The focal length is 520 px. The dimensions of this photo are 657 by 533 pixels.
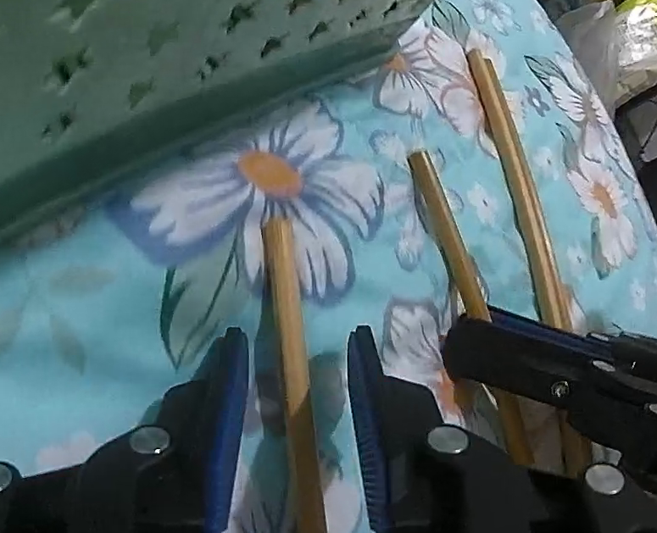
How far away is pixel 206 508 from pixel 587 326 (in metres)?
0.18

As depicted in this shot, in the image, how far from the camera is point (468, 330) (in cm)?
15.4

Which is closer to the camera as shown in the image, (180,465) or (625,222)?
(180,465)

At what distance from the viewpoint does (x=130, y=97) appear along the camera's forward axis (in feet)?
0.31

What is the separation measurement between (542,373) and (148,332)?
0.346ft

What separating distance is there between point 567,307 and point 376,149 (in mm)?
103

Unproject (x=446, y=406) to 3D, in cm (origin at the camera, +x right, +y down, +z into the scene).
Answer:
(3.6, 4.2, 15.1)

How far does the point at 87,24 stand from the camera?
0.209ft

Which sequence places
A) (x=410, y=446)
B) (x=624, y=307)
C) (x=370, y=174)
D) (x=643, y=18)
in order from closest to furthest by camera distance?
(x=410, y=446)
(x=370, y=174)
(x=624, y=307)
(x=643, y=18)

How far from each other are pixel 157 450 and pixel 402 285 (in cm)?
9.6

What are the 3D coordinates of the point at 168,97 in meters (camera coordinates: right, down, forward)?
(-0.035, -0.036, 0.105)

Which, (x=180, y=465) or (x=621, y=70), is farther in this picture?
(x=621, y=70)

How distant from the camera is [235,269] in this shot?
0.411 feet

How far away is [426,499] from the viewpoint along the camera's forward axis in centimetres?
7.5

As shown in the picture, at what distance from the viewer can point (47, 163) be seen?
0.09m

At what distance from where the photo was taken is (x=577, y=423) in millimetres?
127

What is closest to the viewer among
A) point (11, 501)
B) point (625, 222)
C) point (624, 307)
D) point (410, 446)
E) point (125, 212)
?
point (11, 501)

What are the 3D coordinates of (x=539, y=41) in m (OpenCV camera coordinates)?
(0.126, -0.128, 0.267)

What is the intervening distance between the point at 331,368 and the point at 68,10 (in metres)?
0.10

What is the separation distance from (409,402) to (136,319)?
0.06m

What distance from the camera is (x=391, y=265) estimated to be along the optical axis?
0.15 m

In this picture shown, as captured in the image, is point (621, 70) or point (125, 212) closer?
point (125, 212)

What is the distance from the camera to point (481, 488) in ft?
0.23
